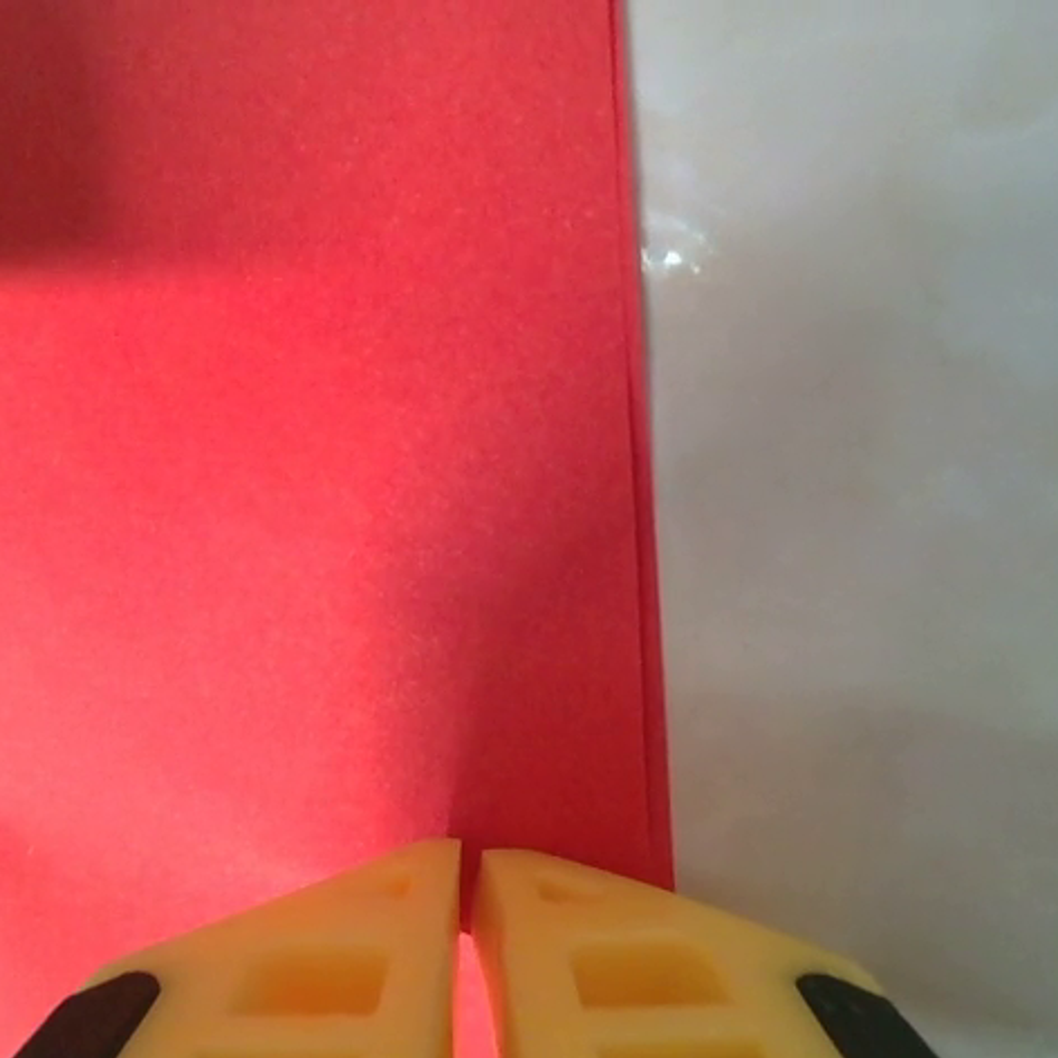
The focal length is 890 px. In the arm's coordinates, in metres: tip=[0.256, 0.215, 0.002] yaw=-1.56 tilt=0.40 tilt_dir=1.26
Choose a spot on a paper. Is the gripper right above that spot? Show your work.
Paper: pixel (281, 449)
Where the gripper would land: (486, 880)
Offset right in the picture ≈ -0.019 m
Offset up in the picture ≈ 0.046 m
Picture right, in the arm's axes = (cos(yaw), sin(yaw)) = (cos(-1.56), sin(-1.56)) = (0.011, -1.000)
Picture up, in the arm's axes = (-sin(yaw), cos(yaw)) = (1.000, 0.011)
Move = offset right × picture right + offset up × picture up = -0.019 × (0.011, -1.000) + 0.046 × (1.000, 0.011) = (0.046, 0.020) m
Target = tip + move = (0.256, 0.215) + (0.046, 0.020) = (0.302, 0.235) m
Length of the move = √(0.046² + 0.020²) = 0.050 m
Lined up (within 0.02 m)? 0.050 ≥ 0.02, so no
